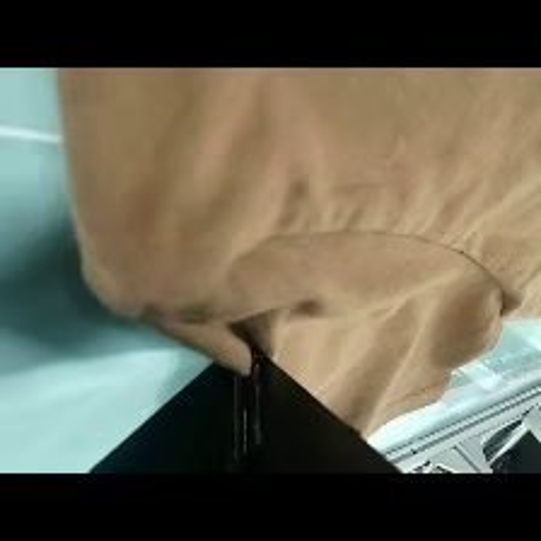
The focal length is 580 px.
the spot at (20,119) observed depth = 9.5 cm
the spot at (25,419) → the spot at (32,431) length = 0.6 cm
depth of the spot at (102,433) = 16.5 cm
depth reading for the spot at (32,431) = 14.8 cm
